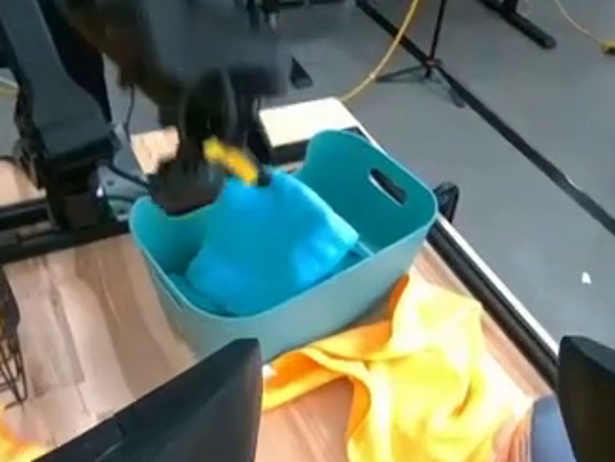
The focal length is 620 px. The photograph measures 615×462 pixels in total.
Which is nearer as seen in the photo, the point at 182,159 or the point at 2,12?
the point at 182,159

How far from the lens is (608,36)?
3.285 m

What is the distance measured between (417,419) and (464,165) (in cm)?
192.0

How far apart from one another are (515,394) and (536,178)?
1888 mm

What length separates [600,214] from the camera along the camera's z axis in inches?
86.14

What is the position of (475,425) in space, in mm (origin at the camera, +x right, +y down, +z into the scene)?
(151, 174, 534)

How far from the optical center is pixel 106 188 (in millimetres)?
747

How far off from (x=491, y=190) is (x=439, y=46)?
112.8 cm

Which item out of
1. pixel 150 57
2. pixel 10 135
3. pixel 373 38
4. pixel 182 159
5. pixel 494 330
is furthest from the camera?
pixel 373 38

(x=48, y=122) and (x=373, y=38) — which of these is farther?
(x=373, y=38)

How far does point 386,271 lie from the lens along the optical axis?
600mm

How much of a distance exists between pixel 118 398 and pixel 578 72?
2994 millimetres

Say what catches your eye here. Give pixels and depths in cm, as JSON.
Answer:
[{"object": "bright blue towel", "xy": [258, 241], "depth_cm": 58.7}]

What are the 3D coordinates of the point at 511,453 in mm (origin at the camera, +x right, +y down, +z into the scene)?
(160, 174, 463)

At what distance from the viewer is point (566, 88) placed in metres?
2.864

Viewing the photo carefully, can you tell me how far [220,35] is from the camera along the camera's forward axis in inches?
15.06

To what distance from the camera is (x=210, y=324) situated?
51.0 cm

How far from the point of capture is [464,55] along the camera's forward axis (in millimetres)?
3010
